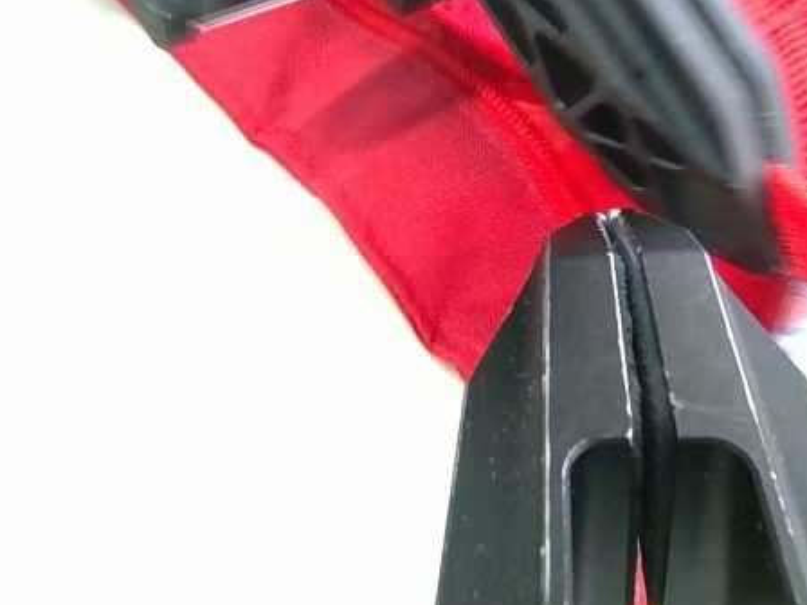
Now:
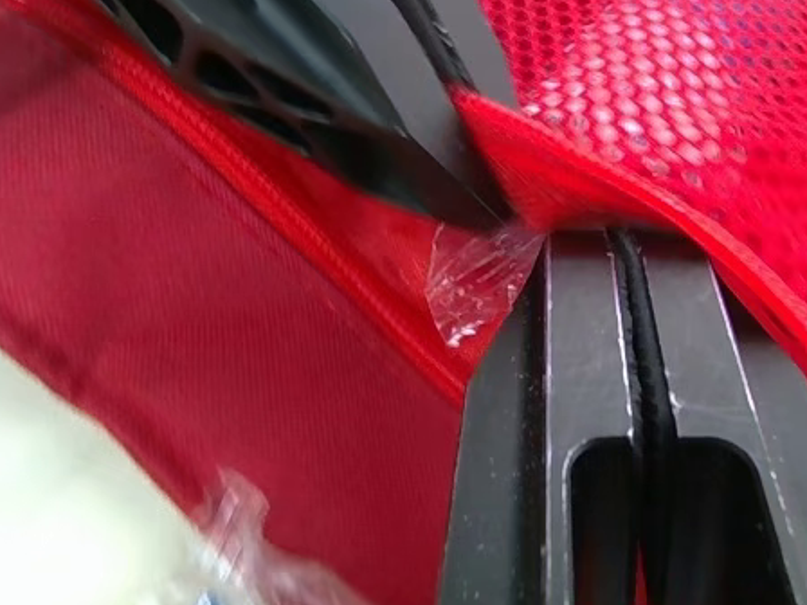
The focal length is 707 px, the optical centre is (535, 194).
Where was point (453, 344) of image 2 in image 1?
hidden
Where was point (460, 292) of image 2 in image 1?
hidden
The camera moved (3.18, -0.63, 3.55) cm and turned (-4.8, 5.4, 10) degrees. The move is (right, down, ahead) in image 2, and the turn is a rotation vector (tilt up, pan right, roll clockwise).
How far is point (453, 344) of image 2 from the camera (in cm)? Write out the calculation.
Same point in image 1: hidden, so can't triangulate
Depth by eye ≈ 10.3 cm
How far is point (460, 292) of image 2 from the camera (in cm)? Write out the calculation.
Same point in image 1: hidden, so can't triangulate
Depth by eye ≈ 10.1 cm
